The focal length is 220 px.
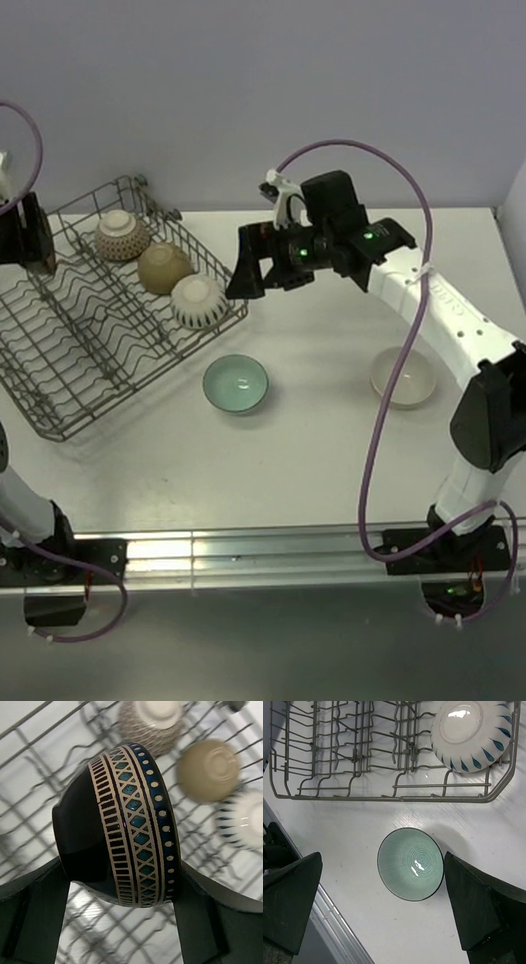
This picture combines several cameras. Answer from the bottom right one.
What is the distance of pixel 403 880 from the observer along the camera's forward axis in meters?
0.37

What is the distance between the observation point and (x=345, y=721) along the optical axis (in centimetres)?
46.1

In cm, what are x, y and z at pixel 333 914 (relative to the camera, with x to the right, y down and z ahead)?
(-14.0, 19.1, 49.7)

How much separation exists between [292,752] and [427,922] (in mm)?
514

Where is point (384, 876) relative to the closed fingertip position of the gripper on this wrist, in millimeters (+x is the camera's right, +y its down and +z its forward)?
(-8, 56, 210)

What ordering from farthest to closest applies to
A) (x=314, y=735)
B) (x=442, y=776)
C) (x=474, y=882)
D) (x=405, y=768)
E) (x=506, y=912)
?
1. (x=314, y=735)
2. (x=405, y=768)
3. (x=442, y=776)
4. (x=474, y=882)
5. (x=506, y=912)

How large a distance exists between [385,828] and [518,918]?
0.36m

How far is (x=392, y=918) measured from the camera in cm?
41.8

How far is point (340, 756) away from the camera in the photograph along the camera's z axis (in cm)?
46.2

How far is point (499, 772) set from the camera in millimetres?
319

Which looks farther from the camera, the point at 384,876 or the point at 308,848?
the point at 308,848

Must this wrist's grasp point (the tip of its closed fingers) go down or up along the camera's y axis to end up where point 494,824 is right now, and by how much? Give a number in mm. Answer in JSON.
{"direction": "up", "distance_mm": 30}

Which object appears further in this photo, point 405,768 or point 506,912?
point 405,768

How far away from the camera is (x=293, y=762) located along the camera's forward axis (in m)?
0.55

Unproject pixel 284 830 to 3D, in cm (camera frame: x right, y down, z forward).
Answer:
(-30.1, -0.7, 58.2)

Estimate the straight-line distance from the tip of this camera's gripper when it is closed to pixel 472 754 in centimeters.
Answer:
20.9

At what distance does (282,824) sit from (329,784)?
8.22 inches

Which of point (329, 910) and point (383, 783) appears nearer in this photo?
point (383, 783)

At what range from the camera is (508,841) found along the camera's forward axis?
1.038 feet

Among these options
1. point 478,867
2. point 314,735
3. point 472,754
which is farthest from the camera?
point 314,735

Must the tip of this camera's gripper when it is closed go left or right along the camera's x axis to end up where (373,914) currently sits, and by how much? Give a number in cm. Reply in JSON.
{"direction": "left", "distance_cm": 3.3}

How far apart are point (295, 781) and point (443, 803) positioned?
0.39m

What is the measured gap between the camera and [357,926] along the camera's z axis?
0.46 metres

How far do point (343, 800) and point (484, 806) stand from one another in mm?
235

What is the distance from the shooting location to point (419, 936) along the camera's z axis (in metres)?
0.39

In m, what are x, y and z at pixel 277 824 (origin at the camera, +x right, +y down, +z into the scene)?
(-0.326, -0.021, 0.591)

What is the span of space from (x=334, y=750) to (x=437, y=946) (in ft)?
1.47
